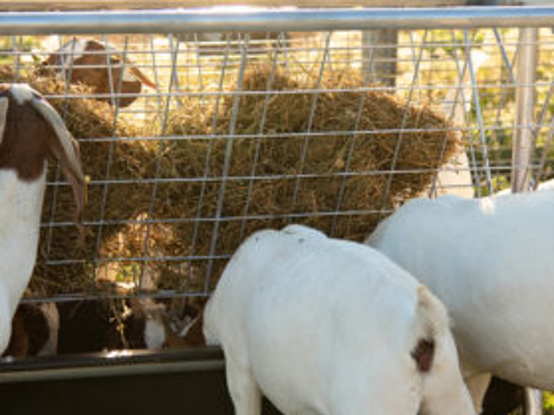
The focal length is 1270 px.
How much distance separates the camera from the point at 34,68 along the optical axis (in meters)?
4.60

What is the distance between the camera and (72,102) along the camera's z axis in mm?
4454

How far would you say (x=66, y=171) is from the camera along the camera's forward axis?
3.93 m

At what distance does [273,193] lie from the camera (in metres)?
4.58

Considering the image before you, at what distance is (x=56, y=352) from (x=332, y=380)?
1604 mm

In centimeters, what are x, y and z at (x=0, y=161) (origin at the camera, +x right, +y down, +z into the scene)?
(-88, -15, 403)

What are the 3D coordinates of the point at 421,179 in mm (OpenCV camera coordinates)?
(550, -105, 4875)

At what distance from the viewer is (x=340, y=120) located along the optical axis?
4670mm

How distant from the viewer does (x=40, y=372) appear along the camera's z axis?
428cm

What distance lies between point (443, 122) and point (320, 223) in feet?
2.00

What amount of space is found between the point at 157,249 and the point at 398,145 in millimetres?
962

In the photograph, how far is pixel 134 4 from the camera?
19.1 feet

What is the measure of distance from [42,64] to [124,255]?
77 cm

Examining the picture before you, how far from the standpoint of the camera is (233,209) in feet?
15.2

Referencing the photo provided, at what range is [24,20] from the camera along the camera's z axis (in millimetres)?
3874

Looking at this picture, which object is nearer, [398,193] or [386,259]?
[386,259]

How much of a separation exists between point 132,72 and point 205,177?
3.08 ft

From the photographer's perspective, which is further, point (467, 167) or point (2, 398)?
point (467, 167)

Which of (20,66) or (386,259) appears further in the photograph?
(20,66)

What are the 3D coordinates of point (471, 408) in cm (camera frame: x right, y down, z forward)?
(57, 59, 373)

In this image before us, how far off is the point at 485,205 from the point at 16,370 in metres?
1.67
